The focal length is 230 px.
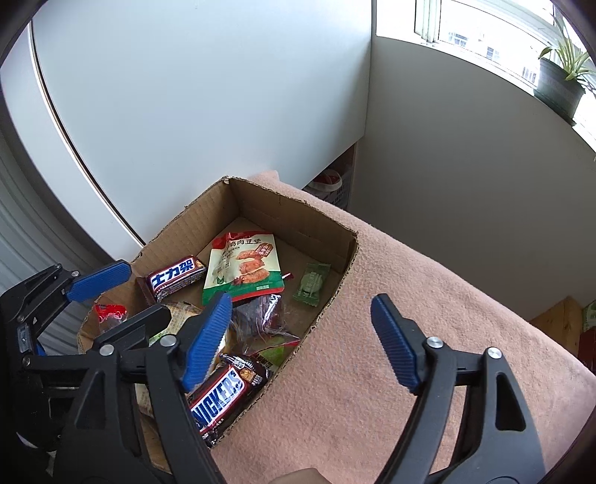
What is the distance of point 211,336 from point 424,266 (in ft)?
0.740

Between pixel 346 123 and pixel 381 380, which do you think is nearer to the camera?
pixel 381 380

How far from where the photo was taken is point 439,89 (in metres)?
0.380

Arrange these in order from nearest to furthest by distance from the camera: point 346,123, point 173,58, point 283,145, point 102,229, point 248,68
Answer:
point 173,58 → point 102,229 → point 248,68 → point 283,145 → point 346,123

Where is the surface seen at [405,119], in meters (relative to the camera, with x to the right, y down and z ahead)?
(0.279, -0.305, 0.498)

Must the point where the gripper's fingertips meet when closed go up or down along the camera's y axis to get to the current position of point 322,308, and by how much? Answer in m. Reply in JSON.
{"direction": "down", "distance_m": 0.030}

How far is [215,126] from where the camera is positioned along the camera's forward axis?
0.251m

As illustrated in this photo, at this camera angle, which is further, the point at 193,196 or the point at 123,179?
the point at 193,196

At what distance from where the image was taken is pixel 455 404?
13.4 centimetres

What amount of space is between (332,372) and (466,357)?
0.139 metres

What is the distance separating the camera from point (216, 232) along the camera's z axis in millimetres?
262

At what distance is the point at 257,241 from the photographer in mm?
230

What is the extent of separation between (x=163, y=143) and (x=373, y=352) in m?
0.298

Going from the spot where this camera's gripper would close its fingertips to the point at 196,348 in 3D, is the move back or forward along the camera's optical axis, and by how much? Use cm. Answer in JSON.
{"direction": "back", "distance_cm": 5.9}

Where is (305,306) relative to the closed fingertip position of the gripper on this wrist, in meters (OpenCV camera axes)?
(0.005, 0.029, 0.078)

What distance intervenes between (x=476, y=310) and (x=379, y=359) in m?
0.126

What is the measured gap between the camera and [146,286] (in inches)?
7.35

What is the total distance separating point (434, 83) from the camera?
377mm

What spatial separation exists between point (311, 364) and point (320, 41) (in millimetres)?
464

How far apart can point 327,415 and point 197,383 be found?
0.470 ft

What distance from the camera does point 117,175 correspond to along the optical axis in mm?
175

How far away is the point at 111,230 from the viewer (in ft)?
0.620

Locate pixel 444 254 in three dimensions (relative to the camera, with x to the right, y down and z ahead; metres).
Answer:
(0.512, 0.063, 0.695)

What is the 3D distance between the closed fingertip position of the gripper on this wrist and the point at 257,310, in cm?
5.8

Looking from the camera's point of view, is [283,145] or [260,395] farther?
[283,145]

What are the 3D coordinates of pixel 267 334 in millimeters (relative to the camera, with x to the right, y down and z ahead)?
(-23, 73, 160)

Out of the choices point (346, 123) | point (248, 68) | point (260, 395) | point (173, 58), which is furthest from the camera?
point (346, 123)
